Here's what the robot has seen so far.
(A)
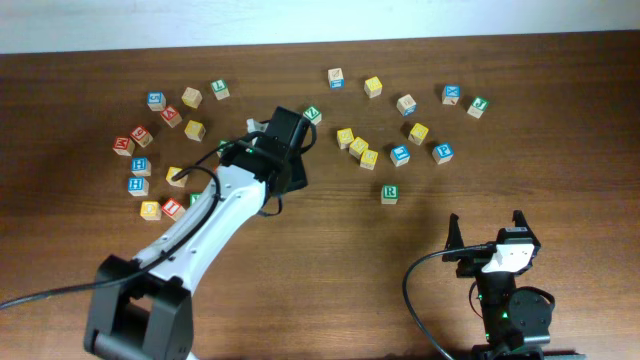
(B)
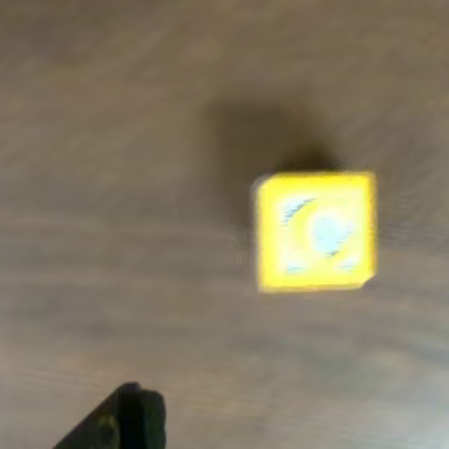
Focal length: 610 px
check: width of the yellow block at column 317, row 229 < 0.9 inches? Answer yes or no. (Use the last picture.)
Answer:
no
